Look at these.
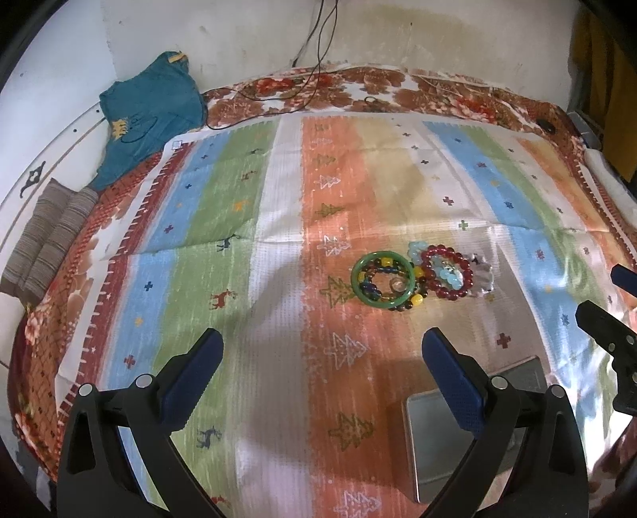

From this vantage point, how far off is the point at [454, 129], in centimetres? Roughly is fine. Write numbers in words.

fifty-one centimetres

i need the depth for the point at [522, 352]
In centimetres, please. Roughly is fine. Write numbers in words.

twenty centimetres

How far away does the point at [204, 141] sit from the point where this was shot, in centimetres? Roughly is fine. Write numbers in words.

fifty-three centimetres

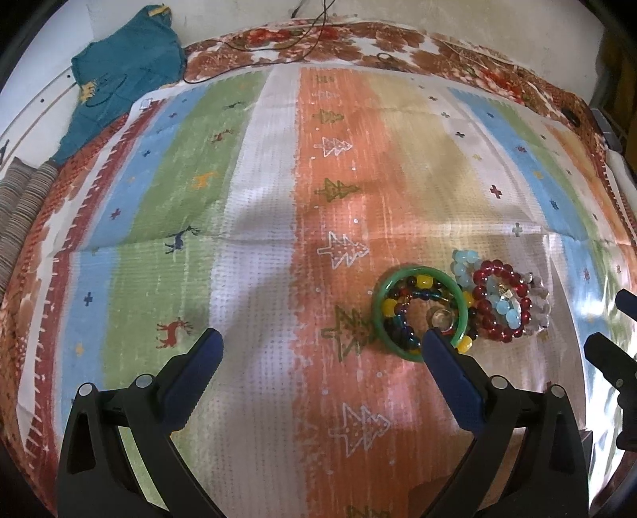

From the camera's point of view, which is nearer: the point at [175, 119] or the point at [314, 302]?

the point at [314, 302]

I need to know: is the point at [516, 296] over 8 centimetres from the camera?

yes

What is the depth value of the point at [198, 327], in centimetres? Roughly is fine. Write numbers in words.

sixteen centimetres

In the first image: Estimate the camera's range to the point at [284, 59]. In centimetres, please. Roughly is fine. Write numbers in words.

sixty-six centimetres

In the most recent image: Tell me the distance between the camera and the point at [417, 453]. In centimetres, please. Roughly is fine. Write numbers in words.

twelve centimetres

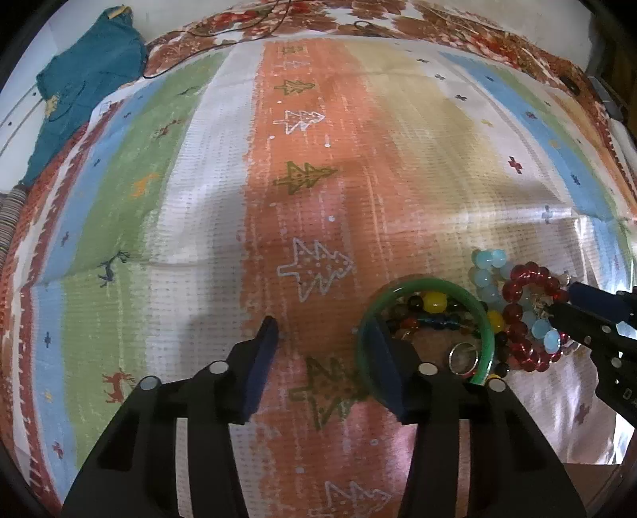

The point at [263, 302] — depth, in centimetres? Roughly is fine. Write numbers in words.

thirteen centimetres

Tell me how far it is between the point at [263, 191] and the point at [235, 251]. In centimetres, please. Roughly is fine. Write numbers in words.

four centimetres

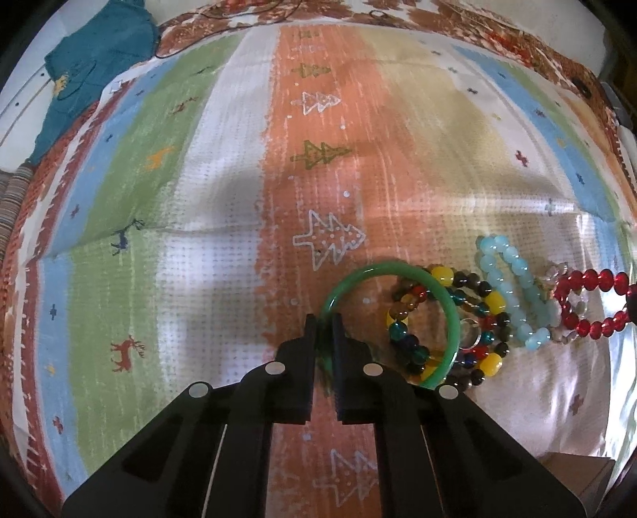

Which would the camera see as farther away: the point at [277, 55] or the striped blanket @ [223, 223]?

the point at [277, 55]

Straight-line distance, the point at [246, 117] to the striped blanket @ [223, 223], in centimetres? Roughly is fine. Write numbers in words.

ten centimetres

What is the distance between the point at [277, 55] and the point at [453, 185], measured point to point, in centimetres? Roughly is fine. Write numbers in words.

twenty-six centimetres

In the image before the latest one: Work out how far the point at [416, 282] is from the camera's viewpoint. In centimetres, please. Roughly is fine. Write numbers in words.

thirteen centimetres

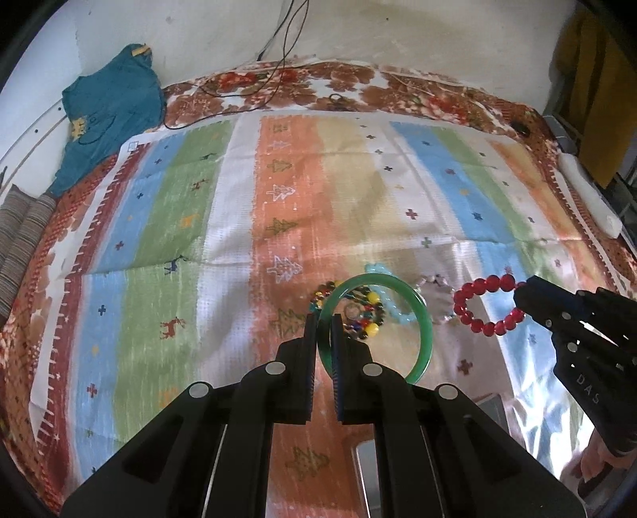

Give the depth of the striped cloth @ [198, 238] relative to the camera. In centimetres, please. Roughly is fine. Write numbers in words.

thirty centimetres

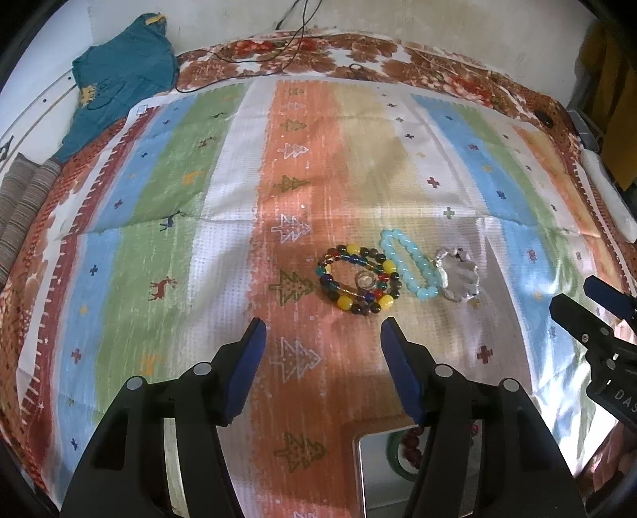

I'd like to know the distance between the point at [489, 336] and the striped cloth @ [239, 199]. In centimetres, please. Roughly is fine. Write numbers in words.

thirty-two centimetres

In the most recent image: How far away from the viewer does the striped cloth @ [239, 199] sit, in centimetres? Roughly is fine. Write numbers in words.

twenty-seven centimetres

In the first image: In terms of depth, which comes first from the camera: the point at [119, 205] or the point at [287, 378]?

the point at [287, 378]

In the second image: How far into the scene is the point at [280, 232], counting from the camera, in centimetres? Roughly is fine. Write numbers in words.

twenty centimetres

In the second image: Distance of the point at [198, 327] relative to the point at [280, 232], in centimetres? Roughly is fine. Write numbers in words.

ten centimetres

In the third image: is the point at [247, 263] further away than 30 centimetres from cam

no

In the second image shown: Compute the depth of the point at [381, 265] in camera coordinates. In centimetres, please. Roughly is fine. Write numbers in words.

nineteen centimetres

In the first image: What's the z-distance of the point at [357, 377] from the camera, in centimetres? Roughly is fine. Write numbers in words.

twenty-two centimetres

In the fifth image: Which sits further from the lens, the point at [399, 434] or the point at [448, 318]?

the point at [448, 318]

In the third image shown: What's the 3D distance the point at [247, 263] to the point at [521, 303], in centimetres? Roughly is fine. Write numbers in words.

sixteen centimetres

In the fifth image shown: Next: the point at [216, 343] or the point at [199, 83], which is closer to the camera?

the point at [216, 343]

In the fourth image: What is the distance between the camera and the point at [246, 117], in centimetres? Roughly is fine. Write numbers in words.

seventeen centimetres

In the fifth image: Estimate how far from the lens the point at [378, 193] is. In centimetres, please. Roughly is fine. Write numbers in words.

thirty-seven centimetres

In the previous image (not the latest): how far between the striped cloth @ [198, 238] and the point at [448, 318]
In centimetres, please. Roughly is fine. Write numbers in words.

thirty-four centimetres

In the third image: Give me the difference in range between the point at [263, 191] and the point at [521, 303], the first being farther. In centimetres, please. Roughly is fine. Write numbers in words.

four centimetres

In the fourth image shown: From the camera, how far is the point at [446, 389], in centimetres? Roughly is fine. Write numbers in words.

six centimetres

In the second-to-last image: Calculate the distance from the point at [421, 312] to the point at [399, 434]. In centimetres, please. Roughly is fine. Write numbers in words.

eight centimetres

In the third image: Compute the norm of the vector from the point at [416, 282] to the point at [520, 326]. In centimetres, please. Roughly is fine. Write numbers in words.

seven centimetres

